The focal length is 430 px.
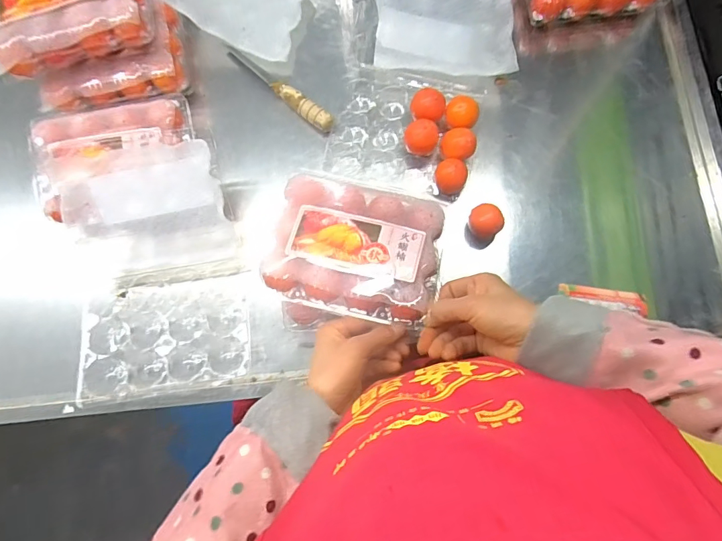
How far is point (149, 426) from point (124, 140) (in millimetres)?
1062

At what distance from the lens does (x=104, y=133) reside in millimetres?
568

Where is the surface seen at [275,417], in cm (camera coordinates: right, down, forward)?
(-7.0, 12.3, 36.8)

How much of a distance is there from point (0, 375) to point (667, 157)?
3.343 ft

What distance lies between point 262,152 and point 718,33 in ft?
2.07

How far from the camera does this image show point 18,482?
51.69 inches

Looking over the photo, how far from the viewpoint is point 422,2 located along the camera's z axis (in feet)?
2.01

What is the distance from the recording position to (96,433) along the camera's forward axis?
134.3 centimetres

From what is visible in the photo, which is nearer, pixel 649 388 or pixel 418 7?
pixel 649 388

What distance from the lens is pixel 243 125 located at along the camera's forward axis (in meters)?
0.62

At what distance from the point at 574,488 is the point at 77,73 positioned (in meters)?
0.70

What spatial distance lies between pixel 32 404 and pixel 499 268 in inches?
24.17

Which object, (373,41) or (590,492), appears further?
(373,41)

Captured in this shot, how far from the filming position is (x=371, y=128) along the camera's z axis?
0.59 m

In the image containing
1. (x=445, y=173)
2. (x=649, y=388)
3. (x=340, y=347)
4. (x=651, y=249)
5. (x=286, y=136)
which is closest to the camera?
(x=649, y=388)

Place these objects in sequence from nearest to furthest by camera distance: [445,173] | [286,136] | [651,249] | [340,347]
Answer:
[340,347], [445,173], [286,136], [651,249]

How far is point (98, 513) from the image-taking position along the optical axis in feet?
4.30

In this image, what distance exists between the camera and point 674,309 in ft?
2.20

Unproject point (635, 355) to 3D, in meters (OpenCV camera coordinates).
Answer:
(0.204, 0.063, 0.310)

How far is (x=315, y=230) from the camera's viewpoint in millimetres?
458

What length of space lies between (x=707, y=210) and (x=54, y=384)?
2.903 feet

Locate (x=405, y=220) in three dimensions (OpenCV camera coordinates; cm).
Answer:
(4.8, -5.3, 46.1)

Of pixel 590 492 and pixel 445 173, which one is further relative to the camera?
pixel 445 173
